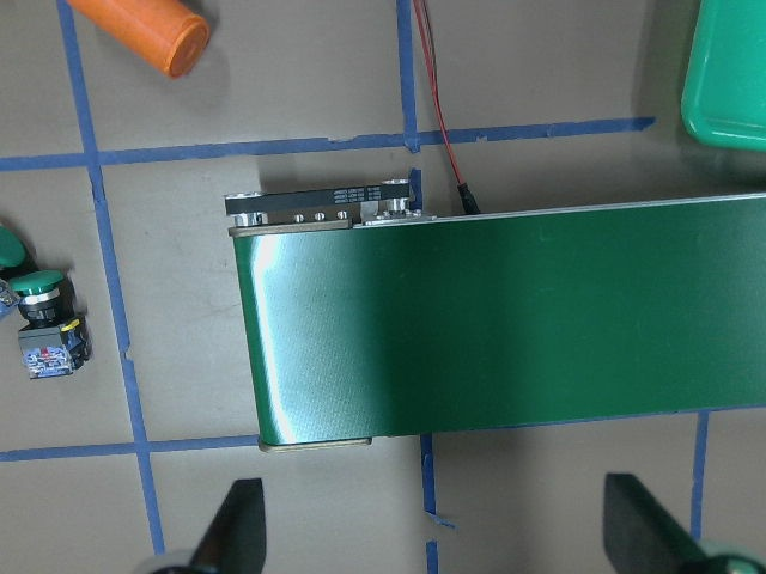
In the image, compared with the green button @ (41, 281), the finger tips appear lower.
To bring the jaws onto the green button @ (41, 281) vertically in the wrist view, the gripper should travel 1.4 in up.
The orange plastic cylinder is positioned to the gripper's left.
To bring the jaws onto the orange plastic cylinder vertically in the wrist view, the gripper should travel 7.9 in up.
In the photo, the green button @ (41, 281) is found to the left of the gripper.
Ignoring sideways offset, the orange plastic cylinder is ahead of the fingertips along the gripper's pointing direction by 8.5 in.
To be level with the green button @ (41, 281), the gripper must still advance 9.8 in.
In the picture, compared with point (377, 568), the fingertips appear higher.
